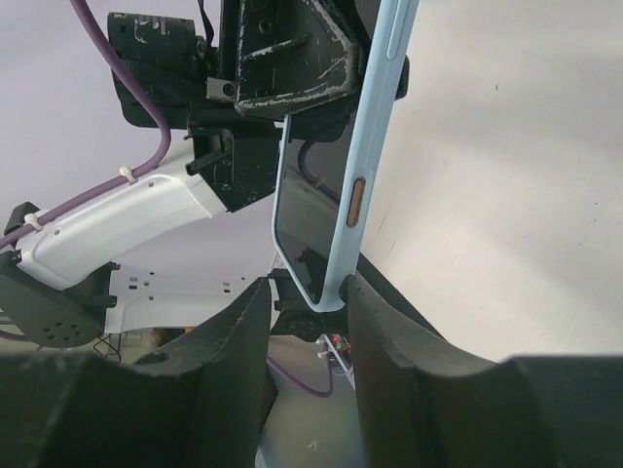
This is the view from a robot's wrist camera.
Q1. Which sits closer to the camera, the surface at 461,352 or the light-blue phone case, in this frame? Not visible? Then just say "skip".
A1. The surface at 461,352.

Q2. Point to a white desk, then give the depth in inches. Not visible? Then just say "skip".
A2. 506,175, 15.5in

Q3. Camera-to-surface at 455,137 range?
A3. Around 18.1in.

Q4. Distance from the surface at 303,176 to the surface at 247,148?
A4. Around 5.0in.

